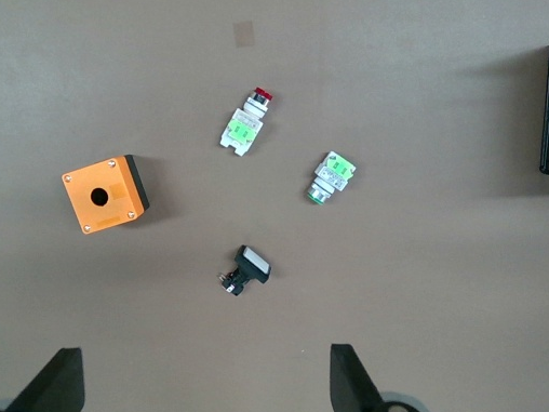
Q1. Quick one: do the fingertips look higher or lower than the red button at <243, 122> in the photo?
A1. lower

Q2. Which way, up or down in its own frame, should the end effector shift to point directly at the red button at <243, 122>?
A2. up

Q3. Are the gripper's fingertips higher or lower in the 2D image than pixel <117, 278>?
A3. lower

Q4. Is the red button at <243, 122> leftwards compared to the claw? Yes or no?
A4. no

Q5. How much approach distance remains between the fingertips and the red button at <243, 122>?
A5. 35.7cm

